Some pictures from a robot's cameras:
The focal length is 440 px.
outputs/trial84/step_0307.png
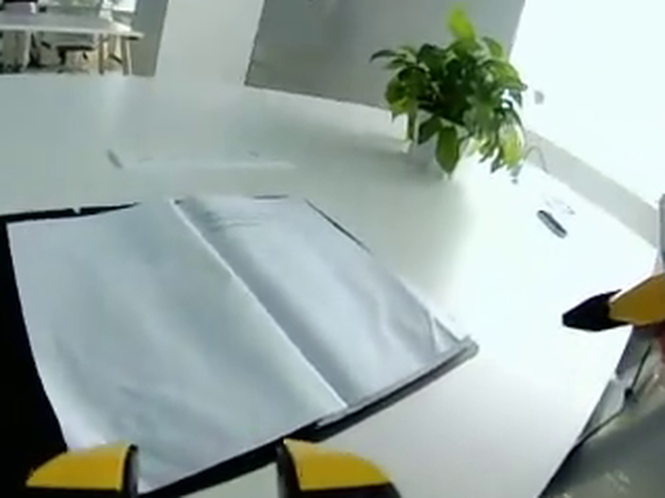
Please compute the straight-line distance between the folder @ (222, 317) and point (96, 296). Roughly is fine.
Roughly 10 cm

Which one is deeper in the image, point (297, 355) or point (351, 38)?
Point (351, 38)

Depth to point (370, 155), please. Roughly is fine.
Roughly 96 cm

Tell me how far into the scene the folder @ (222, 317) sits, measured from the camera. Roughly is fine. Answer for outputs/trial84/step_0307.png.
Roughly 33 cm

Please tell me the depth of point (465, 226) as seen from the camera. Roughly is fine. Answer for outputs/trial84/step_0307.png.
Roughly 75 cm

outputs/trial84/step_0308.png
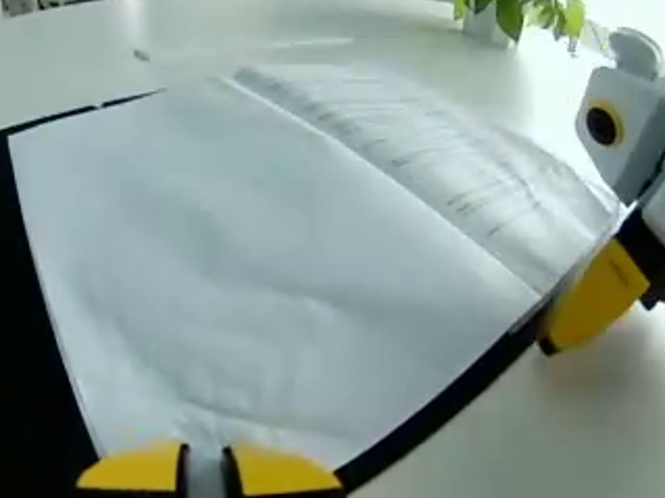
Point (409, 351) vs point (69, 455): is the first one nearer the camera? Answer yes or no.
No

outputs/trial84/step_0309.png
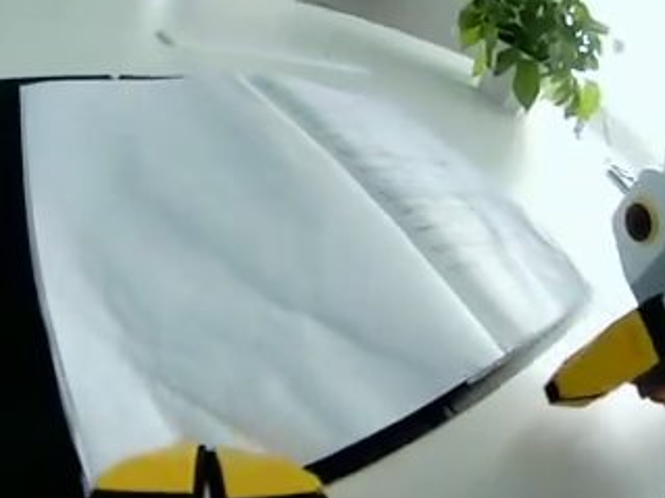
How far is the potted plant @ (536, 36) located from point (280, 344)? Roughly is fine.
Roughly 84 cm

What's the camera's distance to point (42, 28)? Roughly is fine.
Roughly 35 cm

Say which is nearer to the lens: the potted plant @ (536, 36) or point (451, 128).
Point (451, 128)

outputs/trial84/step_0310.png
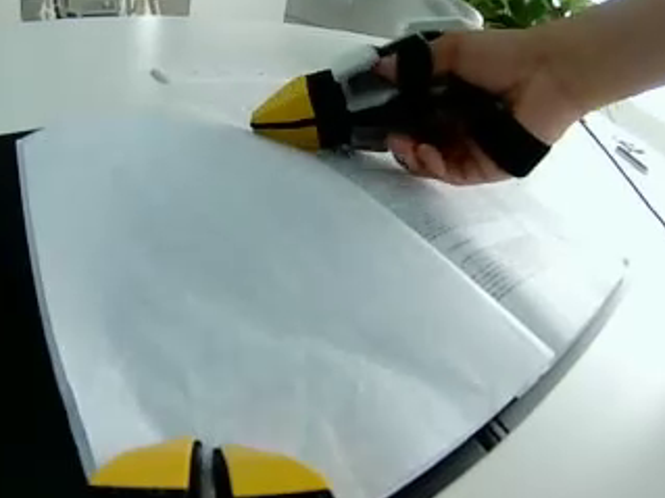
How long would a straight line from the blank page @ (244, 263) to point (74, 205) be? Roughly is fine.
Roughly 10 cm

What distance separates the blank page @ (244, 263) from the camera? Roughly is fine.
Roughly 19 cm

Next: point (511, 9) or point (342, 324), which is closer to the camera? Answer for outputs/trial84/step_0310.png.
Point (342, 324)

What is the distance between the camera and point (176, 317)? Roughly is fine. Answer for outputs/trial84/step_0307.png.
Roughly 31 cm

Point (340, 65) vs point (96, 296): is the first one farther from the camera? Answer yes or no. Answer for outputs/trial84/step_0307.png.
Yes

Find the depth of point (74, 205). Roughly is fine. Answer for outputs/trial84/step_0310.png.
Roughly 20 cm

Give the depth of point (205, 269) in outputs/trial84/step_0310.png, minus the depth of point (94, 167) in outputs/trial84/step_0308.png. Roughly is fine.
-4 cm

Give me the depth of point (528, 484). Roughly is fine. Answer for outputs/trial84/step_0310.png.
Roughly 14 cm

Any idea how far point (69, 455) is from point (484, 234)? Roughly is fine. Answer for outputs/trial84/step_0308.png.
Roughly 21 cm

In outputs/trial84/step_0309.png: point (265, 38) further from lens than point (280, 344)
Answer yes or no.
Yes

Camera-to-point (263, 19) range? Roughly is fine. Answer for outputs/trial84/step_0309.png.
Roughly 68 cm

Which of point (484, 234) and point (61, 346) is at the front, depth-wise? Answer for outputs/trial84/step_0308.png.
Point (61, 346)

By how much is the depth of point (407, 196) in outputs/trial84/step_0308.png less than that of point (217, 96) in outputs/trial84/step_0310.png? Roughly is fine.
16 cm

